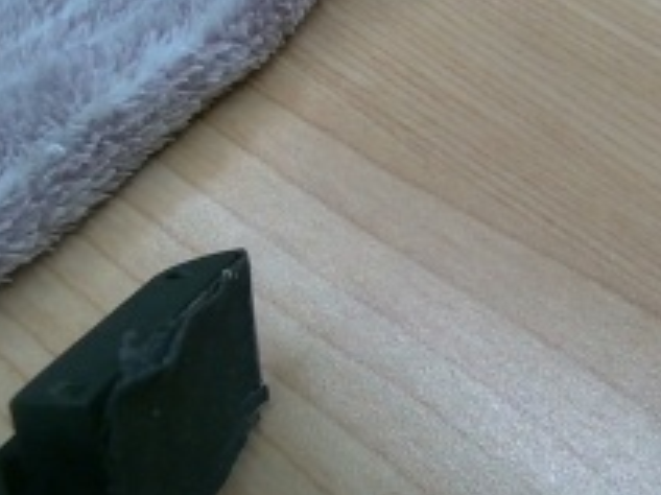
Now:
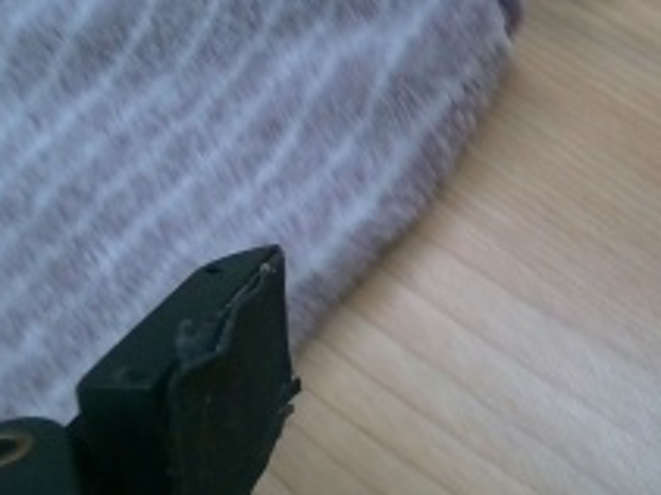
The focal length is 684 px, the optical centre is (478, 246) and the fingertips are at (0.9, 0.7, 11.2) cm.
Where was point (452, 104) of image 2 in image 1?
out of view
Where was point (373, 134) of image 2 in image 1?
out of view
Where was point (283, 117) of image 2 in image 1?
out of view
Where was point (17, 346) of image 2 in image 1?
out of view
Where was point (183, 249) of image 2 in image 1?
out of view
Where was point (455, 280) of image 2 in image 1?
[300, 142]
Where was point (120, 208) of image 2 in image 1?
out of view
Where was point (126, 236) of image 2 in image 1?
out of view
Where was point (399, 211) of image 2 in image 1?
[230, 49]
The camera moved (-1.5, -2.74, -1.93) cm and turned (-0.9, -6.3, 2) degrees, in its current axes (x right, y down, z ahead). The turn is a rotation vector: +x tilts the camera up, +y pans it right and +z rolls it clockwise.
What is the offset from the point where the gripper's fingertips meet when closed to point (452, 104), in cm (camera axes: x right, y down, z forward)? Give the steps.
Same point in image 1: out of view, so can't triangulate
Depth by eye: about 14.6 cm
Right of the camera = (x - centre x) * depth / focal length = (452 - 478) * 14.6 / 684 = -0.6 cm
Down from the camera = (y - centre y) * depth / focal length = (104 - 246) * 14.6 / 684 = -3.0 cm
Offset = (right, down, depth) - fingertips = (-0.6, -3.0, 14.6) - (0.9, 0.7, 11.2) = (-1.5, -3.7, 3.4) cm
Would closing now pinch that exact spot? no
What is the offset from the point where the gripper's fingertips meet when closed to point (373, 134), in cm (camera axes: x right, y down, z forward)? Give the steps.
Same point in image 1: out of view, so can't triangulate
Depth by eye: about 14.6 cm
Right of the camera = (x - centre x) * depth / focal length = (373 - 478) * 14.6 / 684 = -2.2 cm
Down from the camera = (y - centre y) * depth / focal length = (134 - 246) * 14.6 / 684 = -2.4 cm
Offset = (right, down, depth) - fingertips = (-2.2, -2.4, 14.6) - (0.9, 0.7, 11.2) = (-3.1, -3.1, 3.4) cm
Would closing now pinch that exact spot? no
